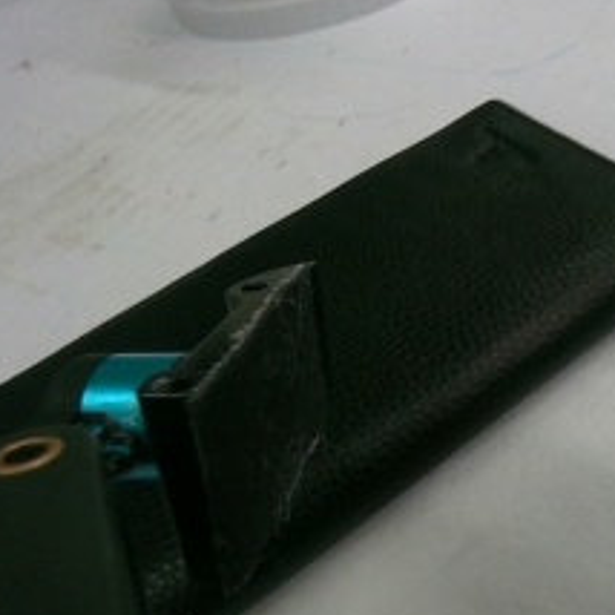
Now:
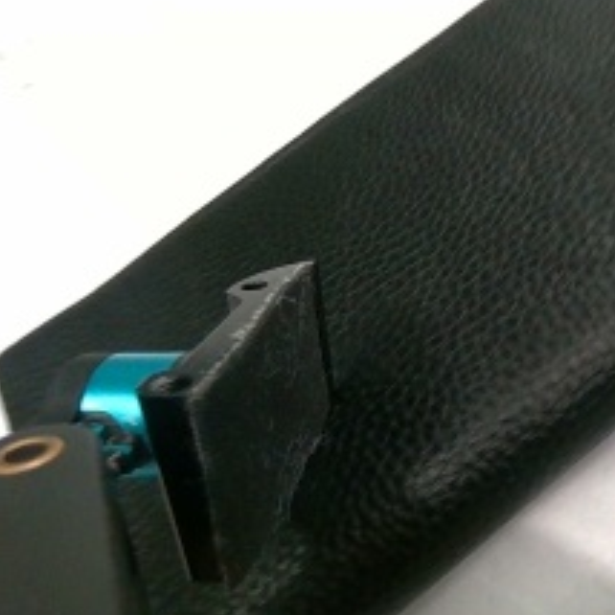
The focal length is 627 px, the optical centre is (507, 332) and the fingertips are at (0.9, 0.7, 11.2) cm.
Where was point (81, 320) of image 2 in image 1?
[0, 401]
